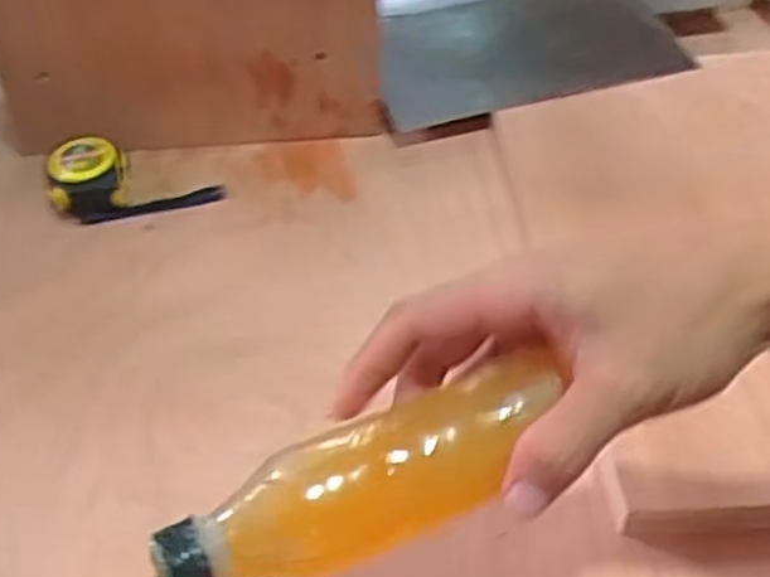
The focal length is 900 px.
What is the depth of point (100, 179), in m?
0.696
